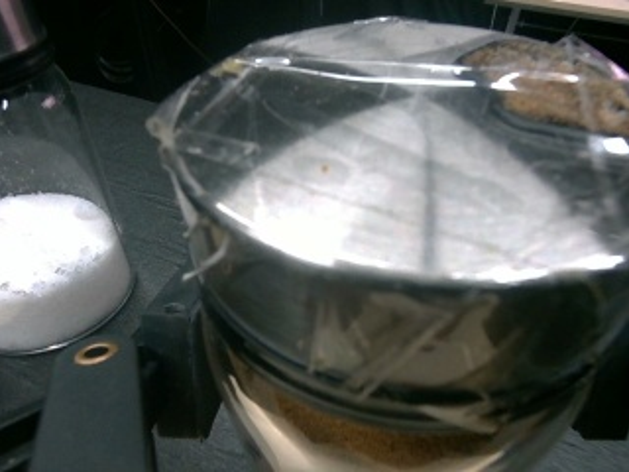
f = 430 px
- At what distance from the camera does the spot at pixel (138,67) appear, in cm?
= 166.9
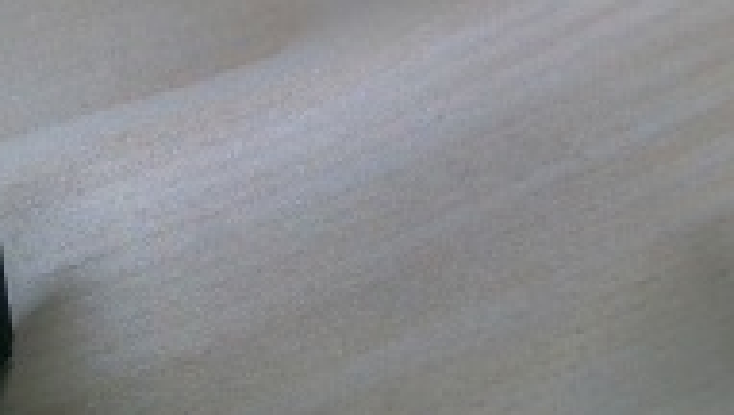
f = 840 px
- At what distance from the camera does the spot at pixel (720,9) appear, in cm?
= 17.5
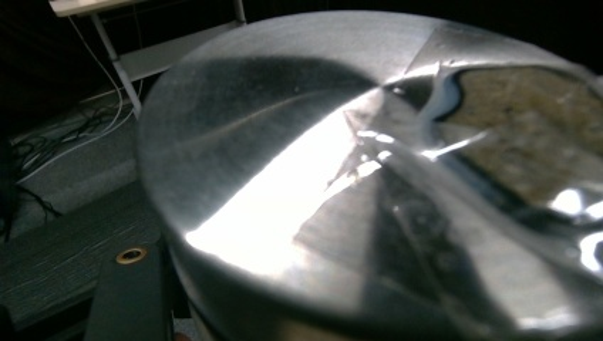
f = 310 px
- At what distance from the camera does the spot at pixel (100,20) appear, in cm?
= 149.3
